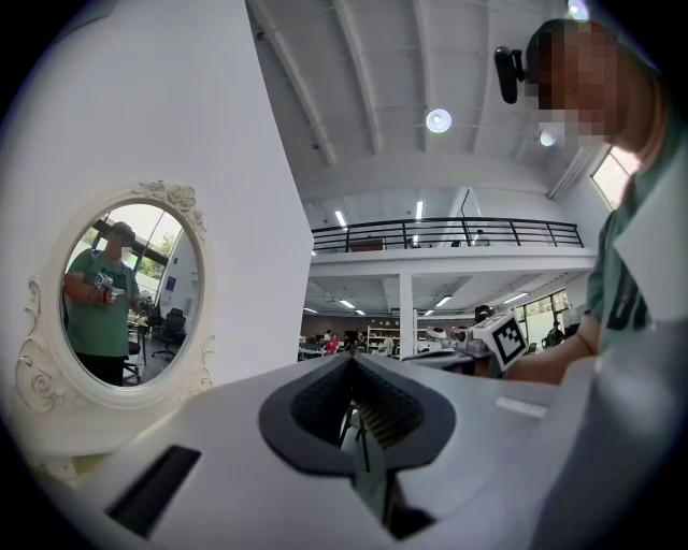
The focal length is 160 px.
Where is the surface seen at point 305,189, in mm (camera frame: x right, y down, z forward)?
(-1281, -2570, 4629)

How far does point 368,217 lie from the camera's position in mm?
5201

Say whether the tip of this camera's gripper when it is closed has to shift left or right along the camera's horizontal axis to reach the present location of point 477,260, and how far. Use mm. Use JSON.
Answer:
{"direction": "right", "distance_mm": 2464}

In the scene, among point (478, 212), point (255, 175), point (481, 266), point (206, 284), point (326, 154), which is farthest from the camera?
point (326, 154)

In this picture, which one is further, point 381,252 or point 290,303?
point 381,252

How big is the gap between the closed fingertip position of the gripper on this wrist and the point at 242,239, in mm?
760

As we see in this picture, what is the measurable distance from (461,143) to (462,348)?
5.15 meters

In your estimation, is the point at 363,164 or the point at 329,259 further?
the point at 363,164

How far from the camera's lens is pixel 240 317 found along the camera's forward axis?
63.1 centimetres

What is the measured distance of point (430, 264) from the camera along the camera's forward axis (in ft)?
9.15

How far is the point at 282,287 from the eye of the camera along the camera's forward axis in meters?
0.96

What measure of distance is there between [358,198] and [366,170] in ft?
2.83

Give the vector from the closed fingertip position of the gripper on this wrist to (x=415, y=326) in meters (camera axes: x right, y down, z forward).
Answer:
(1.144, 0.856, 2.449)

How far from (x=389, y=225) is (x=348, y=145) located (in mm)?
2416

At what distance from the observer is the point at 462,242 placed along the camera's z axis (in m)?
2.97

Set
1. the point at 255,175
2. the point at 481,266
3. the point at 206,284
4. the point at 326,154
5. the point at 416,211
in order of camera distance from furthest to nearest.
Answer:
the point at 416,211, the point at 326,154, the point at 481,266, the point at 255,175, the point at 206,284

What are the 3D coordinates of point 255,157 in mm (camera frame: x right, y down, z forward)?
(-486, -610, 686)

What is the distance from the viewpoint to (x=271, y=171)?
83.2cm

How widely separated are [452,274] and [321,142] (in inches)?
170.57

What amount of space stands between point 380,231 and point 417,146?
8.444 feet

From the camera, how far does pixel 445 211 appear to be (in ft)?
14.65

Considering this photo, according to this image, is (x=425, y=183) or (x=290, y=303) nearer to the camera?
(x=290, y=303)

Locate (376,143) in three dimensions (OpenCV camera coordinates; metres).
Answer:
(0.742, -3.261, 3.432)

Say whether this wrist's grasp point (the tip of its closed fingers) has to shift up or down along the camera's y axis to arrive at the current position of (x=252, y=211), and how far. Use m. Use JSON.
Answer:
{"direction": "up", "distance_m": 0.358}

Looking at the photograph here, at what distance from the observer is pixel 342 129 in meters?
3.24

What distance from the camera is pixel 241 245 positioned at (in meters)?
0.65

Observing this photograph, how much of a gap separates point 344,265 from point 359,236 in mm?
847
